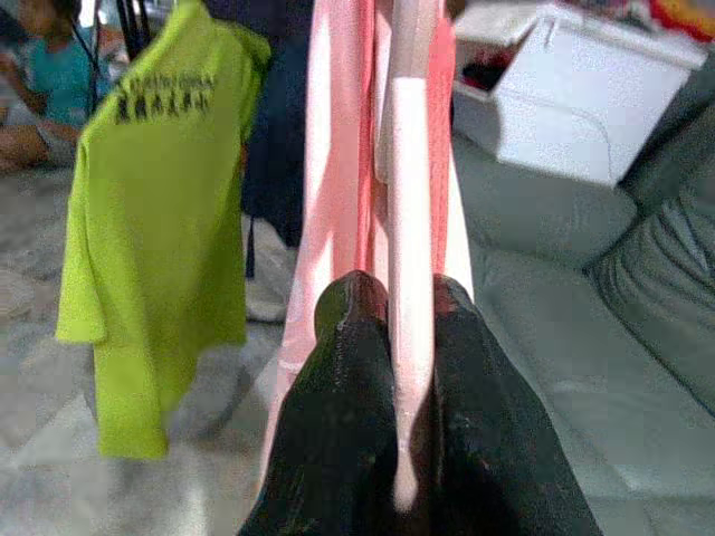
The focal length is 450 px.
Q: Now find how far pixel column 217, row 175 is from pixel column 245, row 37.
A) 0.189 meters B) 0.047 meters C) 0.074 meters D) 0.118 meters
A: A)
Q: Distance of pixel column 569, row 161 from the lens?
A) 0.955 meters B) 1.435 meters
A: A)
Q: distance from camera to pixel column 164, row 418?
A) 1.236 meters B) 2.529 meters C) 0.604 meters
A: C)
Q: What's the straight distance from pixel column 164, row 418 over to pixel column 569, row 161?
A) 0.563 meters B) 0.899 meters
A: B)
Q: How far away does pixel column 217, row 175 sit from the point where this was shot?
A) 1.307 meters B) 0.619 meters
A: B)
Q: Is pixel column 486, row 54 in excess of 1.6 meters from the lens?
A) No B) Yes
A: A)
